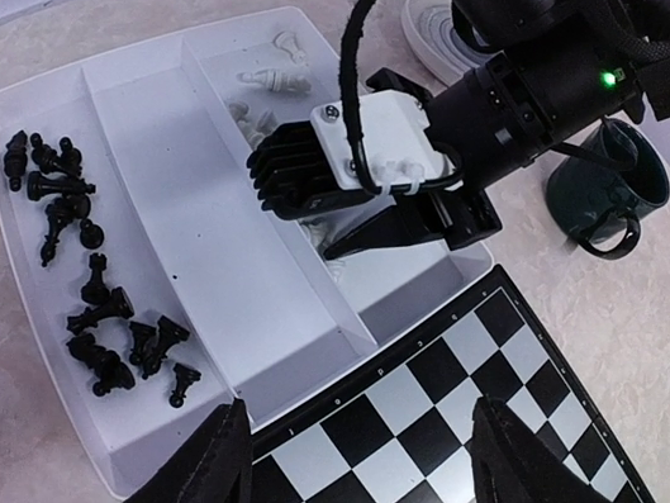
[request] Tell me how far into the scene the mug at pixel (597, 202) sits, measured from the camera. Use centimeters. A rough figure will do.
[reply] 33
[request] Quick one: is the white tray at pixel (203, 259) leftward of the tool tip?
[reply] Yes
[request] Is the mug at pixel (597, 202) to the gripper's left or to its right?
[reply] right
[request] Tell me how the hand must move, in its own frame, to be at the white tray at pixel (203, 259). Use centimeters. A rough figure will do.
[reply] left 9, down 6 and forward 16
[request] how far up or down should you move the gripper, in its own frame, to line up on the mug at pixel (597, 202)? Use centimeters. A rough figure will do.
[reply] down 6
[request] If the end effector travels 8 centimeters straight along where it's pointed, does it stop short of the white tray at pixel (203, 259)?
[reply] Yes
